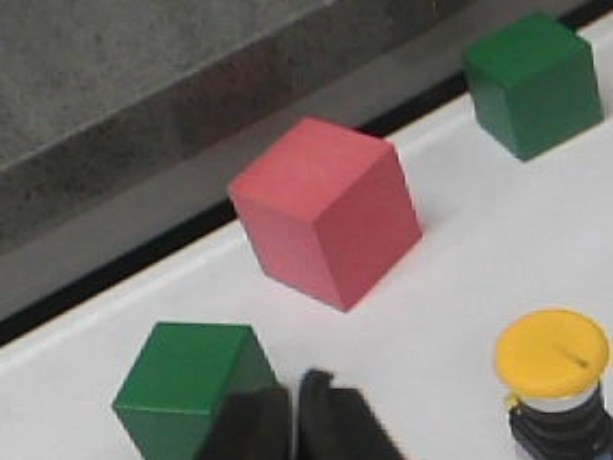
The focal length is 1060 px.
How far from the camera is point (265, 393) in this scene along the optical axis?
0.405 ft

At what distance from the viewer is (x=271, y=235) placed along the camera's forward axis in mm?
513

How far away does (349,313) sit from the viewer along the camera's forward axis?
1.680 ft

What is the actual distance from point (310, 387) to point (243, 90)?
438 millimetres

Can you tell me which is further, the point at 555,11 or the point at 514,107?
the point at 555,11

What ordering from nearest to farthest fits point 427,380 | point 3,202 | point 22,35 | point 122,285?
point 427,380 → point 3,202 → point 122,285 → point 22,35

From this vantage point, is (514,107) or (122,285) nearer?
(514,107)

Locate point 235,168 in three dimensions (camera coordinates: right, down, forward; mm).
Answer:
(-39, -34, 580)

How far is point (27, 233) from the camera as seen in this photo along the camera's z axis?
1.785ft

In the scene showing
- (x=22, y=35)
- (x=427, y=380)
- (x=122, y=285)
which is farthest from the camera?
(x=22, y=35)

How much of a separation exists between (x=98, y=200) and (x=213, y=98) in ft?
0.265

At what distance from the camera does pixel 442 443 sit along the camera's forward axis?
440 millimetres

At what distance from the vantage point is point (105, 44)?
1.943 feet

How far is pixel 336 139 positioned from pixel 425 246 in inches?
2.76

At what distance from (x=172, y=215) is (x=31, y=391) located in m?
0.120

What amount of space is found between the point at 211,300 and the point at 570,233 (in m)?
0.184

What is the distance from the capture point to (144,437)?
449 millimetres

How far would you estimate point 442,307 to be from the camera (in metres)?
0.497

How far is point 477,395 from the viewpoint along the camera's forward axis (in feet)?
1.483

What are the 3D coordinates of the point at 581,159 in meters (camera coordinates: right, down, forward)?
(0.140, -0.036, 0.542)

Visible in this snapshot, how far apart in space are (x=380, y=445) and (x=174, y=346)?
1.171 ft

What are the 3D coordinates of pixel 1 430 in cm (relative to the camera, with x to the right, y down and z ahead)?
(-15.1, 9.9, 52.5)

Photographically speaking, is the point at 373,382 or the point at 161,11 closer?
the point at 373,382
